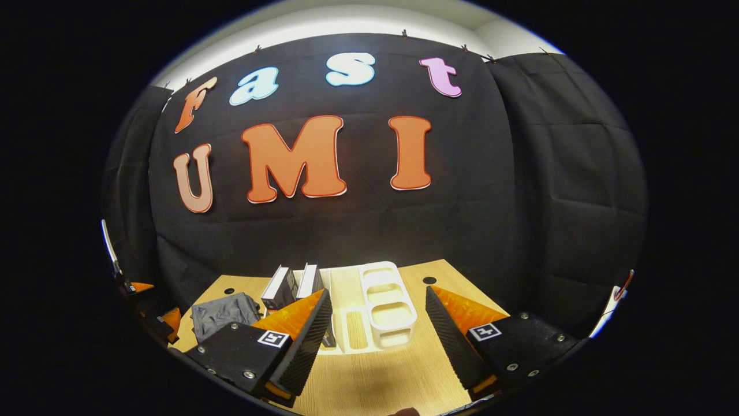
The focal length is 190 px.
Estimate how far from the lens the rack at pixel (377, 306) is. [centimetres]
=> 38.1
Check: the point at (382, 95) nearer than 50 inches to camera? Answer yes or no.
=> yes
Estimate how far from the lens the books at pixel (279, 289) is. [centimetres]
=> 32.1
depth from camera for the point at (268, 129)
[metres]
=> 0.507
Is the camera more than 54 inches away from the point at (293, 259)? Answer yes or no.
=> no
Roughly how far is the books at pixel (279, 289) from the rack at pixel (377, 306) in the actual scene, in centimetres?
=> 22.4
